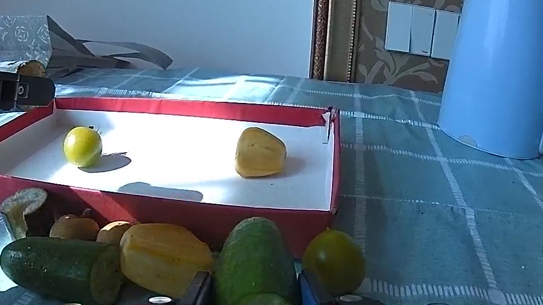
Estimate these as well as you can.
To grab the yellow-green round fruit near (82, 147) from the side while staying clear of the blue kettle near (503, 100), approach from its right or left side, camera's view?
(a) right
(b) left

b

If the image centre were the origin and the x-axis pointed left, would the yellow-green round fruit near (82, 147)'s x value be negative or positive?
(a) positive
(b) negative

a

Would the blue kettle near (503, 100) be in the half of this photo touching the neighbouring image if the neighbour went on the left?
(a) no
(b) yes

a

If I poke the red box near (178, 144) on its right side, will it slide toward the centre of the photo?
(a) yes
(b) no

b

